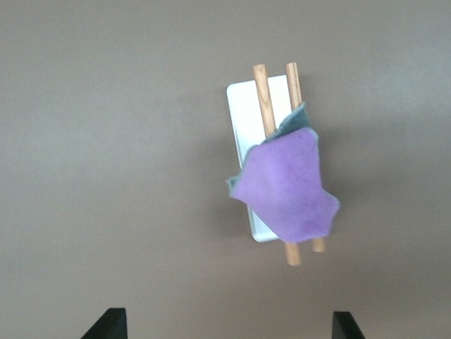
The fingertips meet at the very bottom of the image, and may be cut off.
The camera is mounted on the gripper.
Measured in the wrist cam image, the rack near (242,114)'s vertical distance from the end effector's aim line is 16 centimetres up.
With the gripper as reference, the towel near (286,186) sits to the right.
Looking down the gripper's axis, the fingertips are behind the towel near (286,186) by 26 centimetres.
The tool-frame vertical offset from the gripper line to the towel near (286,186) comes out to 5 centimetres up.
